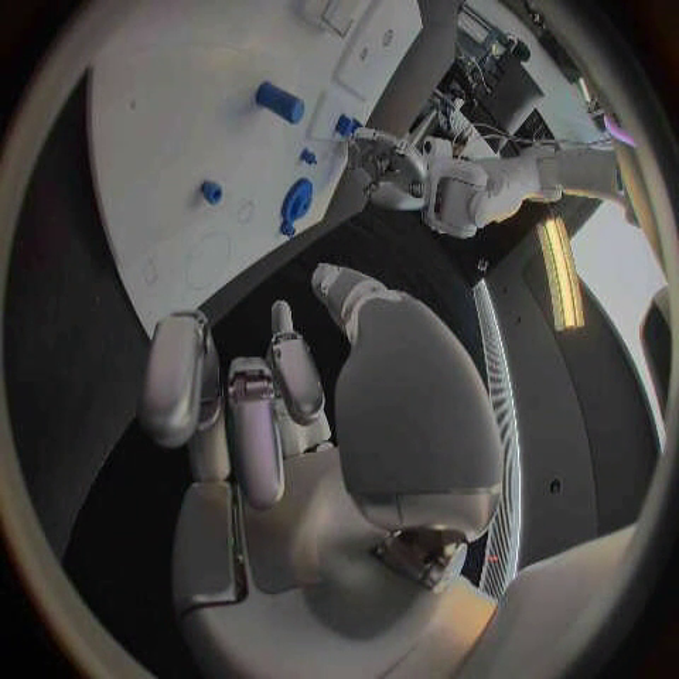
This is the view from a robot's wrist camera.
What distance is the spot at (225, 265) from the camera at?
8.4 in.
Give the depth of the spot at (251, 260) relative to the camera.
10.6 in.
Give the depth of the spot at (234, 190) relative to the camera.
5.8 in.
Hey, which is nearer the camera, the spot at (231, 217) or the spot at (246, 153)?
The spot at (246, 153).
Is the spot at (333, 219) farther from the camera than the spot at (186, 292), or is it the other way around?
The spot at (333, 219).
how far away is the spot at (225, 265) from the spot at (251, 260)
2.3 in.
